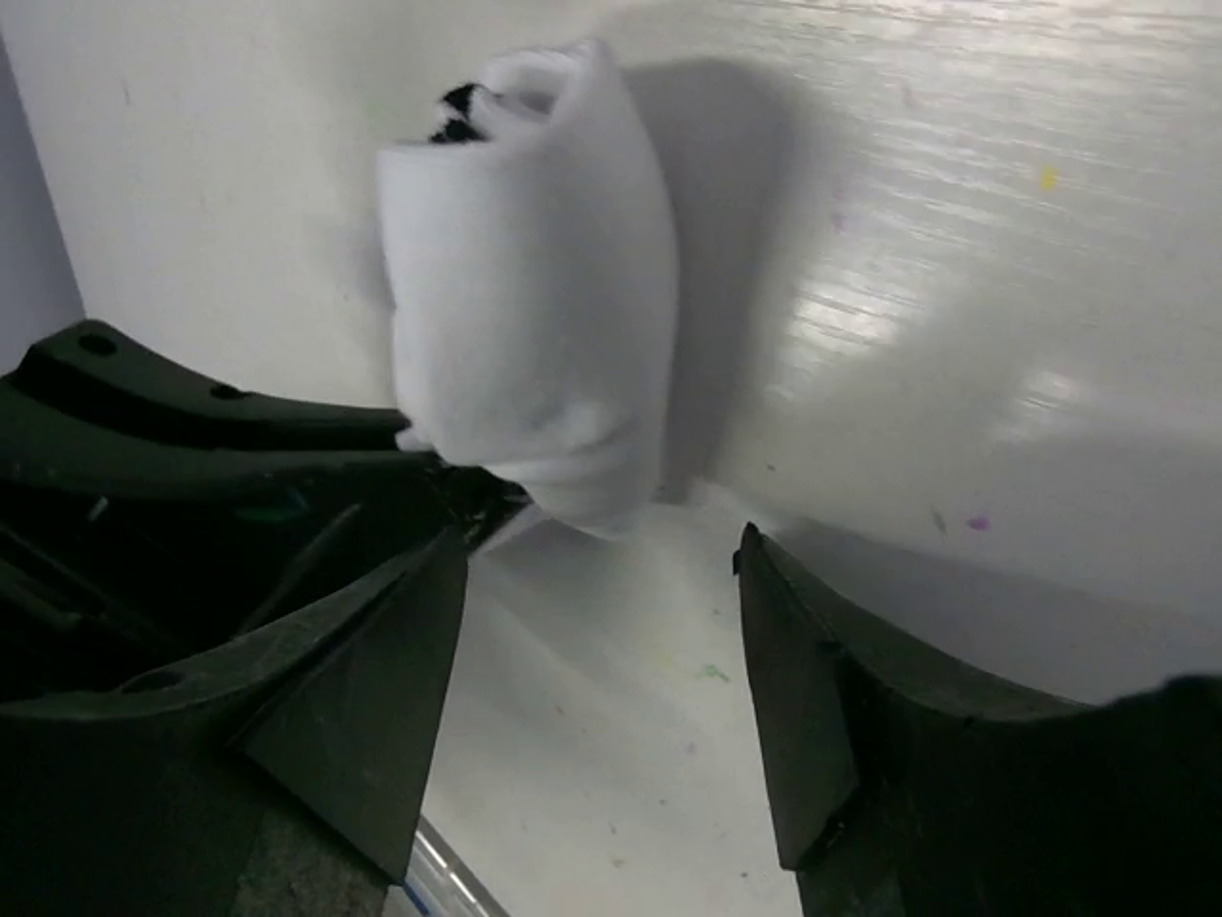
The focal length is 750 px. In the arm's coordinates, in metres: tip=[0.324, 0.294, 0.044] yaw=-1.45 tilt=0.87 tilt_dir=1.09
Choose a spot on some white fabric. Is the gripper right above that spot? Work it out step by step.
White fabric: pixel (527, 239)
Going straight down, the gripper lands at: (695, 499)
Error right in the image ≈ 0.004 m
Error up in the image ≈ 0.062 m
Image right, in the arm's axes = (cos(yaw), sin(yaw)) = (cos(-1.45), sin(-1.45)) = (0.121, -0.993)
Image up, in the arm's axes = (-sin(yaw), cos(yaw)) = (0.993, 0.121)
Move = error right × image right + error up × image up = 0.004 × (0.121, -0.993) + 0.062 × (0.993, 0.121) = (0.062, 0.004) m
Target = tip + move = (0.324, 0.294) + (0.062, 0.004) = (0.386, 0.298) m
Distance to move = √(0.062² + 0.004²) = 0.062 m
Lined up (within 0.02 m)? 0.062 ≥ 0.02, so no
